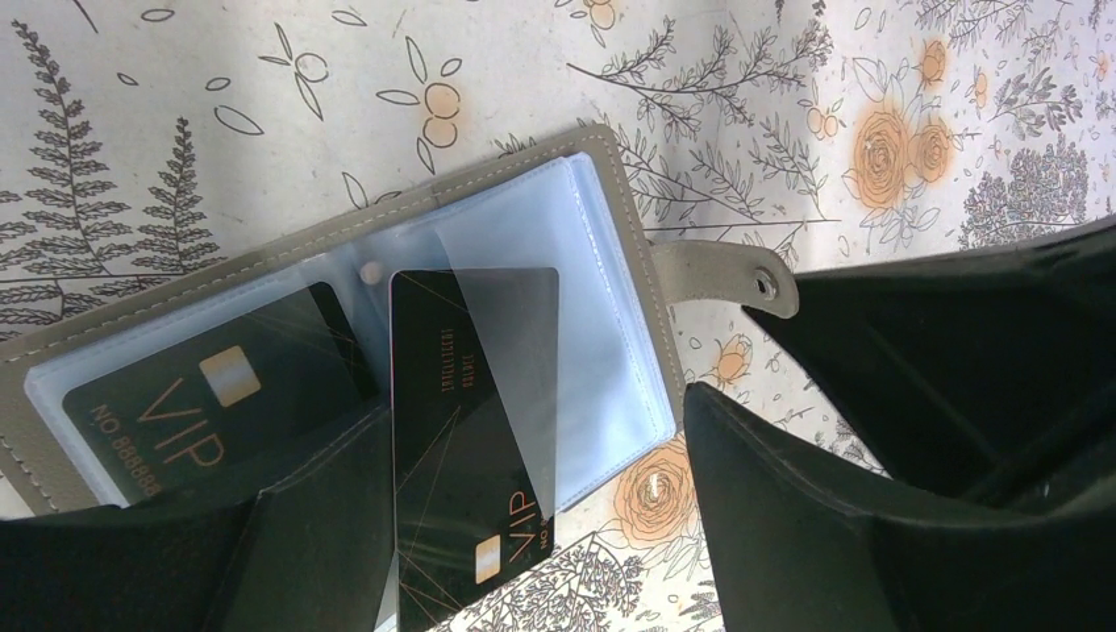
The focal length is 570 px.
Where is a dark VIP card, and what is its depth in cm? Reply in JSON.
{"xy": [234, 391], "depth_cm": 11.9}
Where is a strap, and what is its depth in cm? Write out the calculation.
Location: (719, 270)
Edges: (722, 299), (729, 243)
Size in pixels = sqrt((729 - 722)**2 + (299 - 243)**2) = 56 px
True size ~ 1.7 cm
Depth = focal length * true size / size in pixels = 570 * 1.7 / 56 = 17.3 cm
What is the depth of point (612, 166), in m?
0.174
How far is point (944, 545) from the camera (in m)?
0.051
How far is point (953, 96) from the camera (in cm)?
26.5
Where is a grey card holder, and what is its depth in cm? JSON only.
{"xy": [141, 369], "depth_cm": 11.1}
